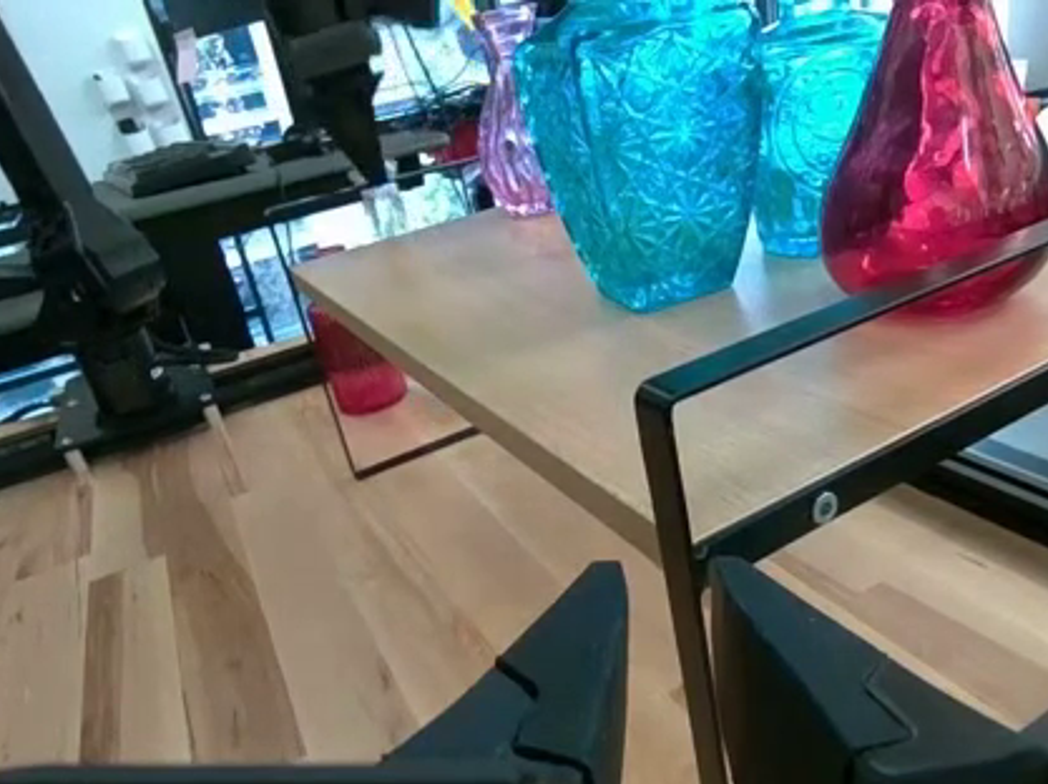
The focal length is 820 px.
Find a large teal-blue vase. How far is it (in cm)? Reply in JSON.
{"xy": [639, 74], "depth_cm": 25.6}
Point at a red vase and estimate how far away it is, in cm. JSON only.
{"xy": [946, 184], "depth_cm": 22.7}
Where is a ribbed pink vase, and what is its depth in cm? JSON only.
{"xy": [511, 167], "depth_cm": 47.4}
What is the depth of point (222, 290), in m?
1.056
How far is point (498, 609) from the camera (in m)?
0.400
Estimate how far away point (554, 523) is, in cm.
46.1
